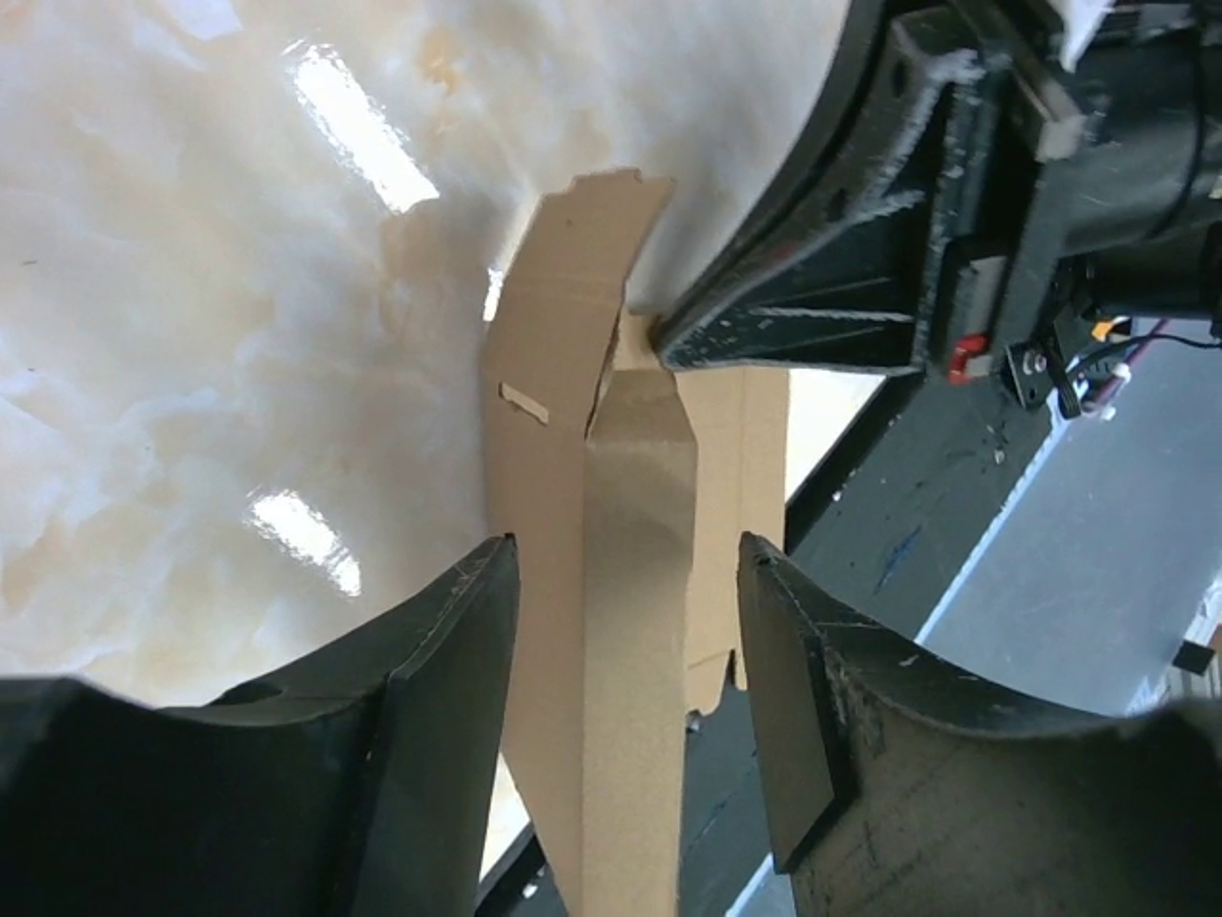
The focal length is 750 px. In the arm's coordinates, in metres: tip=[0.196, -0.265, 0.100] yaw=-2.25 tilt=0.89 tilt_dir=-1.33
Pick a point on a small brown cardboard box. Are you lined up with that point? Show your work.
Small brown cardboard box: pixel (625, 530)
Spot straight below the gripper: (606, 547)
Gap right in the image ≈ 0.003 m
Gap up in the image ≈ 0.004 m
Image right, in the arm's axes = (cos(yaw), sin(yaw)) = (cos(-2.25), sin(-2.25)) = (-0.628, -0.778)
Image up, in the arm's axes = (-sin(yaw), cos(yaw)) = (0.778, -0.628)
Move = gap right × image right + gap up × image up = 0.003 × (-0.628, -0.778) + 0.004 × (0.778, -0.628) = (0.001, -0.005) m
Target = tip + move = (0.196, -0.265) + (0.001, -0.005) = (0.197, -0.270) m
Length of the move = √(0.001² + (-0.005)²) = 0.005 m
Lined up (within 0.02 m)? 0.005 < 0.02, so yes
